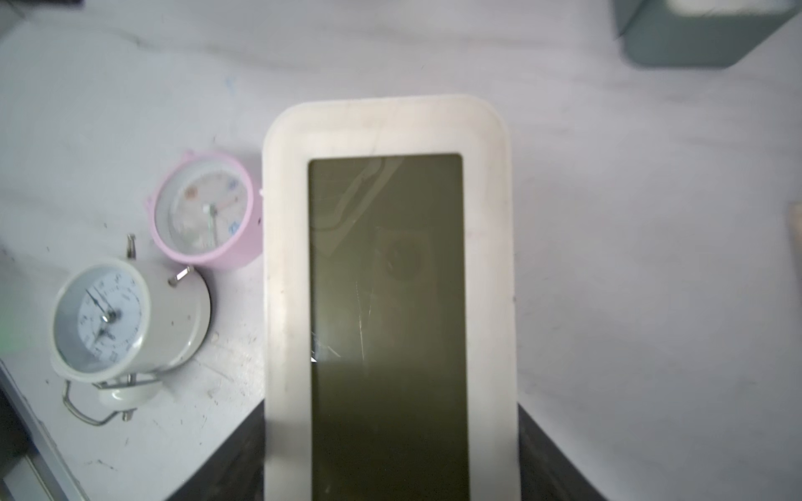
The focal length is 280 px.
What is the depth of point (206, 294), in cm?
21.8
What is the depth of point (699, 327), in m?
0.207
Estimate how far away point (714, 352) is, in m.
0.202
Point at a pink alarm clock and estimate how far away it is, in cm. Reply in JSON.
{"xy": [204, 206], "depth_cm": 21.7}
